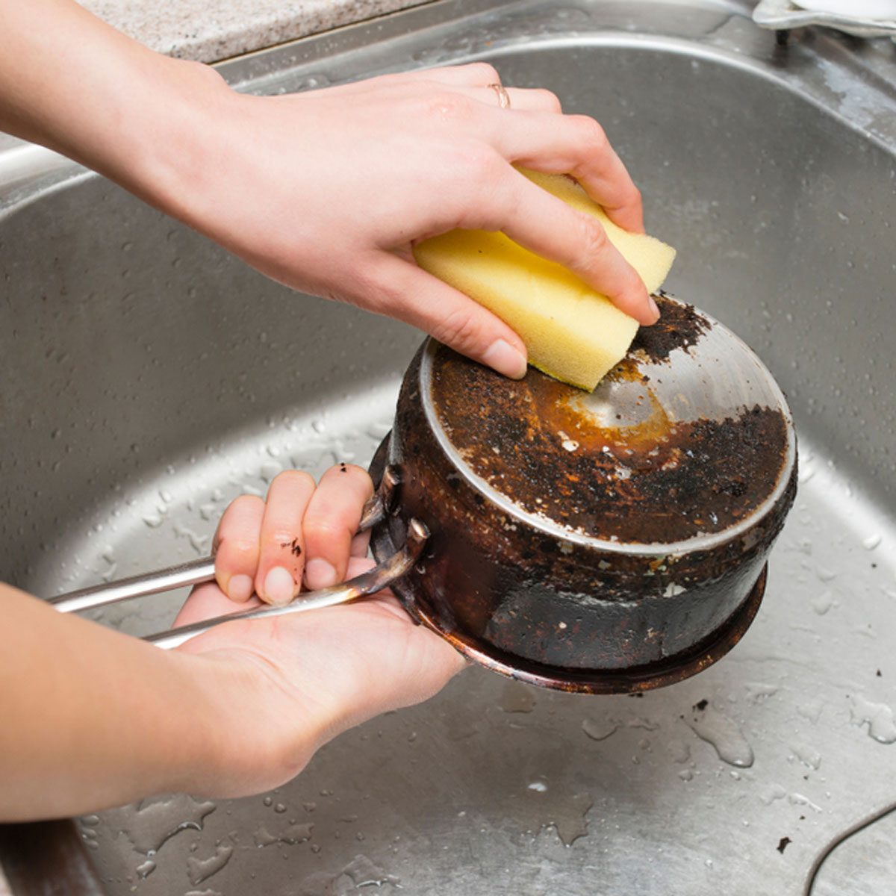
1. Less than 110cm between the lens and the yellow sponge at <548, 288>?
Yes
2. What's the depth to the pot handle at <296, 605>?
58.7cm
3. I'd like to know the distance between the saucepan at <573, 509> and the pot handle at <296, 605>.
11.5cm
4. distance from camera to the saucepan?
54.4cm
5. How far from the camera would you say the spot at <676, 477> is?
56.0cm
6. What is the depth value of the spot at <773, 459>?
57.3cm
7. Need depth of the spot at <658, 540> from the camera.
54.0cm
8. Give the depth of the spot at <332, 115> relative to the camera.
56.8cm
